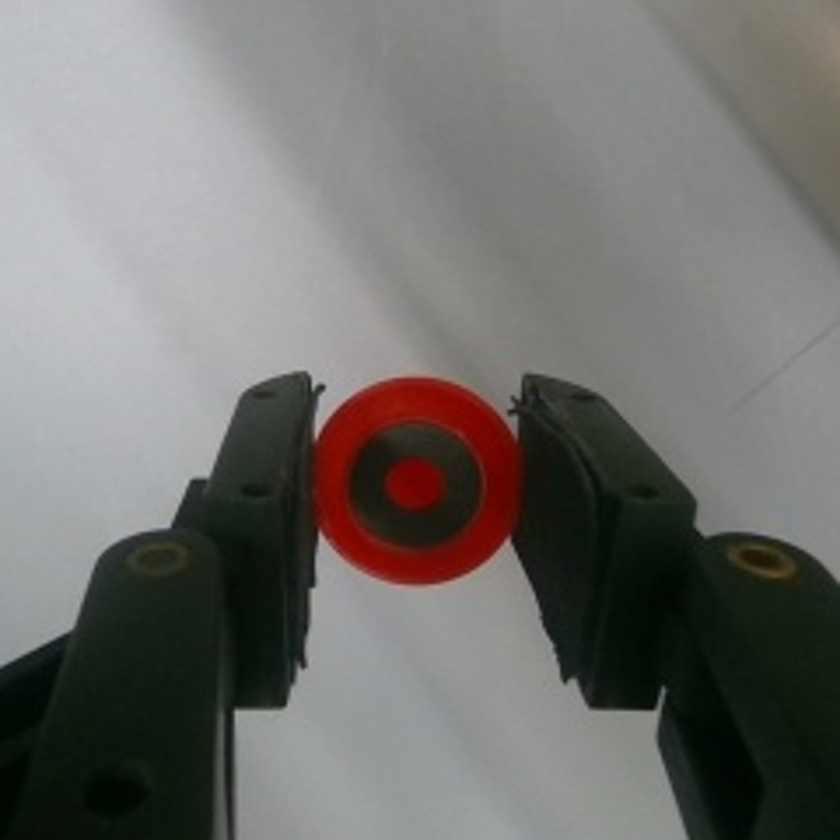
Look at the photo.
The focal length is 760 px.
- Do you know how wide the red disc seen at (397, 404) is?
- around 23 millimetres
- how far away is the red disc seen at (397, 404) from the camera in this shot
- around 86 millimetres
